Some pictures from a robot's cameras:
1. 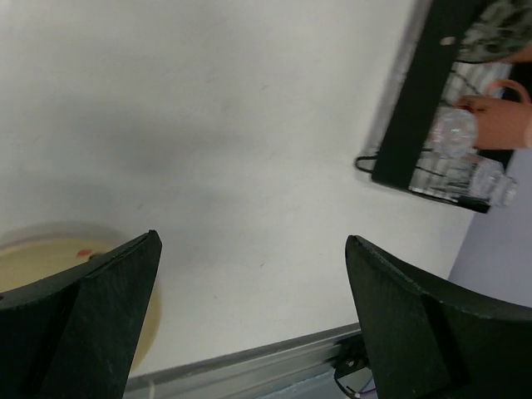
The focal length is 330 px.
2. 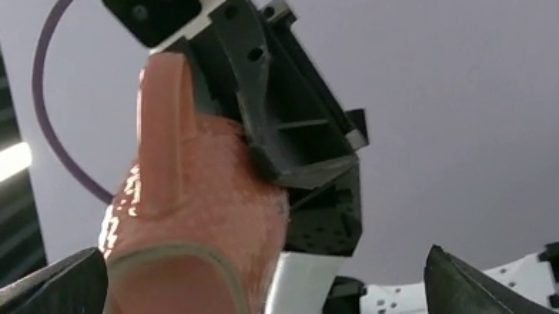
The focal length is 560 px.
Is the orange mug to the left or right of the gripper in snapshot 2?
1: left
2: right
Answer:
1
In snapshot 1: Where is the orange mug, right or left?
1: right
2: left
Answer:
1
